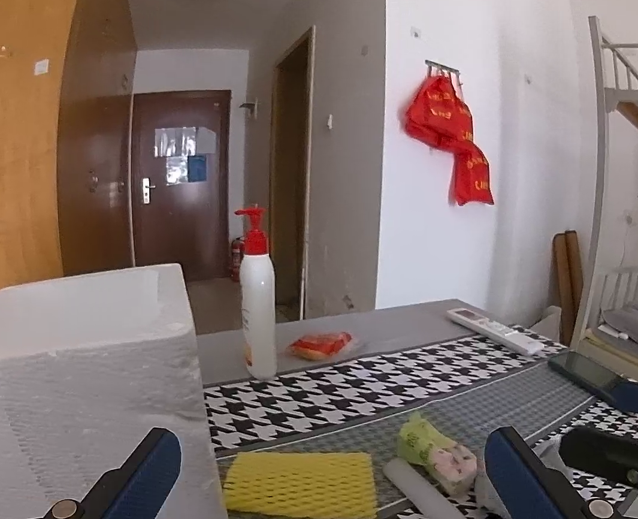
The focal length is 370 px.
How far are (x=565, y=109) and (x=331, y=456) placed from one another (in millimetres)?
2553

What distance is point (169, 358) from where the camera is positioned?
15.0cm

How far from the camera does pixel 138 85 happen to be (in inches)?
125.34

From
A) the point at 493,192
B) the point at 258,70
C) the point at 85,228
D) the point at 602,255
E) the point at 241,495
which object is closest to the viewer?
the point at 241,495

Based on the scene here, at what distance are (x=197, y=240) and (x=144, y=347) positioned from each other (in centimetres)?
379.6

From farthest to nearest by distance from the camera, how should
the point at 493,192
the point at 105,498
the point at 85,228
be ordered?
the point at 493,192, the point at 85,228, the point at 105,498

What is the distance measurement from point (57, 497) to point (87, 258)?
1725 millimetres

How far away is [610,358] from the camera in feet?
3.64

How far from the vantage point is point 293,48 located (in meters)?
2.30

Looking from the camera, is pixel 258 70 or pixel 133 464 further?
pixel 258 70

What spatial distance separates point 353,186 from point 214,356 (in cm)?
135.0

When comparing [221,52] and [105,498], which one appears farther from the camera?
[221,52]

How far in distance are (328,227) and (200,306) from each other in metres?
1.55

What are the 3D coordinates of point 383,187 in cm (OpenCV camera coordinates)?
(25.8, -30.0, 148.2)

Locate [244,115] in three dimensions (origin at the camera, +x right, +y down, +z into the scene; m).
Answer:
(-0.792, -1.560, 3.688)

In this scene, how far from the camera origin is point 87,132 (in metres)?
1.53

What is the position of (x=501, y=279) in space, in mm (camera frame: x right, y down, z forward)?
(1008, 83, 1875)

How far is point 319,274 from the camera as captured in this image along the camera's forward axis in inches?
83.52

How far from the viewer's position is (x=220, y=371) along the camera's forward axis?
43.6 cm

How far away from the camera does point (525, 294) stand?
1996 mm

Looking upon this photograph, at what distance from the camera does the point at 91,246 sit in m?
1.66

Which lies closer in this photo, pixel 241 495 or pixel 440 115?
pixel 241 495

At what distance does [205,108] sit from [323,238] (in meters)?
2.42
